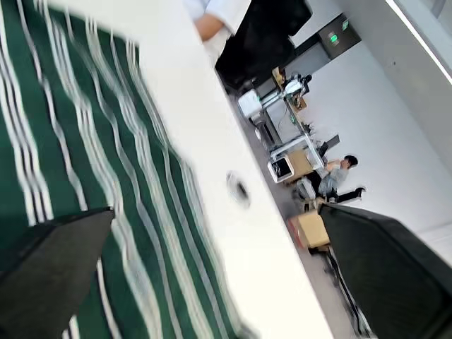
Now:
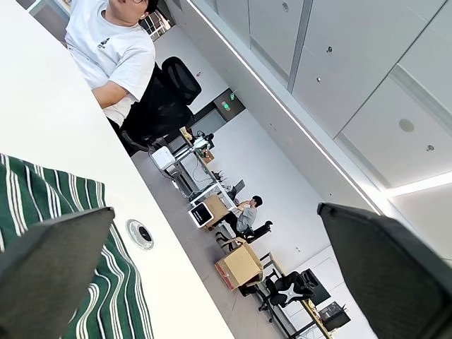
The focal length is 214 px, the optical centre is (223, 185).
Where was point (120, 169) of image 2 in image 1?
[219, 116]
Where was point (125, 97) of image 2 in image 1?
[220, 30]
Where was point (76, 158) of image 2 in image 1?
[181, 101]
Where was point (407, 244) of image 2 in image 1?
on the gripper
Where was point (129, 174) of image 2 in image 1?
[228, 121]
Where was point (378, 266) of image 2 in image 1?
on the gripper
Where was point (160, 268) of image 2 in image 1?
[255, 231]
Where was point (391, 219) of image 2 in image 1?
on the gripper
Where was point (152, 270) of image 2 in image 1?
[248, 233]
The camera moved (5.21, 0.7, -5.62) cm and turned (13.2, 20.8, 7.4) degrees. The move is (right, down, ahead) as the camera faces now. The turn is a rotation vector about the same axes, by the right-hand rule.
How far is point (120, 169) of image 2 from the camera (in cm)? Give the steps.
Same point in image 1: (219, 116)
Lens distortion: small
Without the rotation = (219, 116) rotated by (-13.2, -20.8, -7.4) degrees = (133, 171)
Disparity in x = 133 - 120 = 13 px
Pixels from centre = 133 - 223 = -90 px
Depth = (focal length * move right - pixels from centre * move ahead) / disparity = (214 * 5.21 - (-90) * (-5.62)) / 13 = (1114.94 - 505.8) / 13 = 609.14 / 13 = 46.9 cm
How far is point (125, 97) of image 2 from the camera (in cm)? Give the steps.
Same point in image 1: (220, 30)
Lens distortion: small
Without the rotation = (220, 30) rotated by (-13.2, -20.8, -7.4) degrees = (127, 93)
Disparity in y = 93 - 97 = -4 px, too small to triangulate
Depth ≈ 106.6 cm
